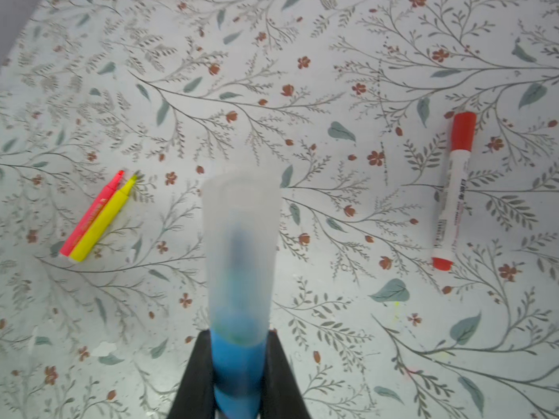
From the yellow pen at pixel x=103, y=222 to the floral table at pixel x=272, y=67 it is 27.8 cm.
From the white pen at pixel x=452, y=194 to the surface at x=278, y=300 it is 18.6 cm.
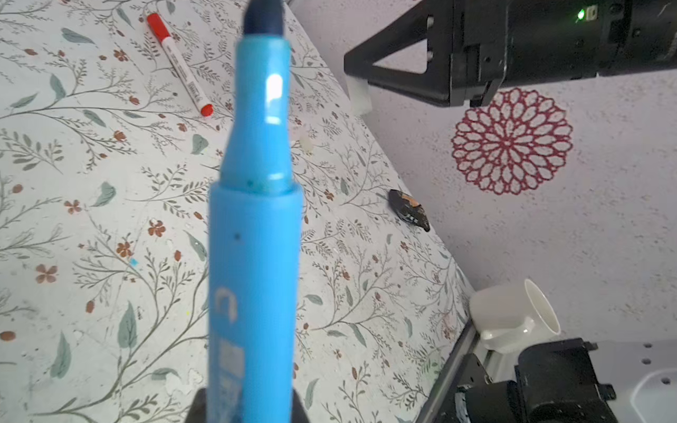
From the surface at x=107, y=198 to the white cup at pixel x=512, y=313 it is 57.2 cm.
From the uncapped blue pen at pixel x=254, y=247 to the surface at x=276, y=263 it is 0.4 cm.
